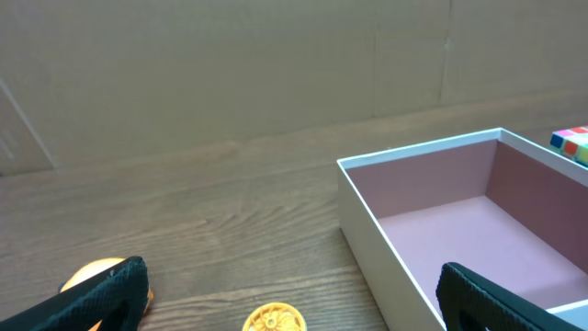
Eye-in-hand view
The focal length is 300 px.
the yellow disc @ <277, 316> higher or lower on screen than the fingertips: Lower.
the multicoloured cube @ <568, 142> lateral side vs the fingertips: Right.
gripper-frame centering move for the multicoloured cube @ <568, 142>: Right: 32.9 cm; down: 5.9 cm.
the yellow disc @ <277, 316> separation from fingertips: 16.9 cm.
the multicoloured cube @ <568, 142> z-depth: 35.5 cm.
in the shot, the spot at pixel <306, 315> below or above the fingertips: Below.
